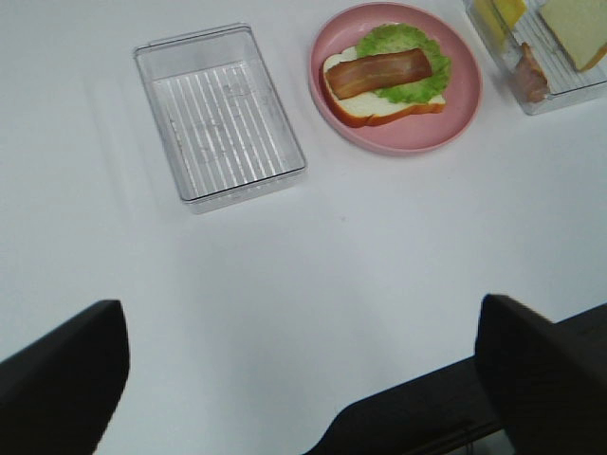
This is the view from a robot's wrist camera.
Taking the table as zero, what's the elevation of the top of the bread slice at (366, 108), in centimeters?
2.5 cm
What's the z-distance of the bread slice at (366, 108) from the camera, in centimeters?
53.8 cm
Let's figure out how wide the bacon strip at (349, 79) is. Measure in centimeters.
4.0 cm
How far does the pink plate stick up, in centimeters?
3.0 cm
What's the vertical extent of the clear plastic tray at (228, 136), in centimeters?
4.9 cm
